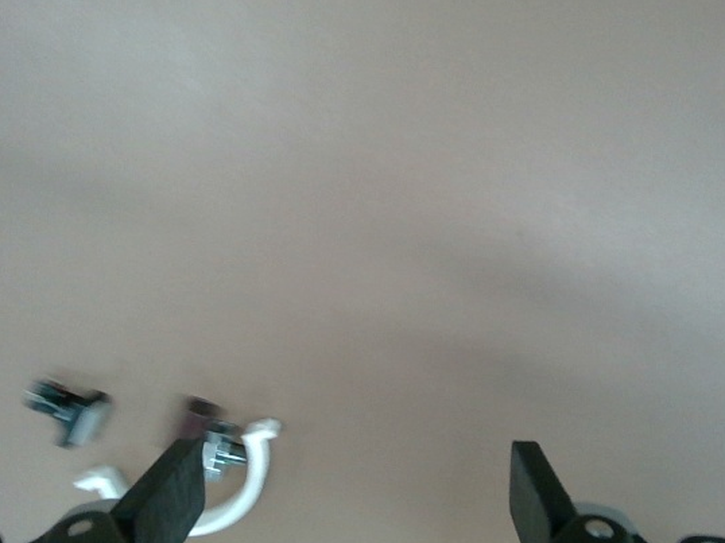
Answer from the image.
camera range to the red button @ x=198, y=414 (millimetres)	504
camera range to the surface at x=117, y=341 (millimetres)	513
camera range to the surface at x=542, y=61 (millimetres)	466
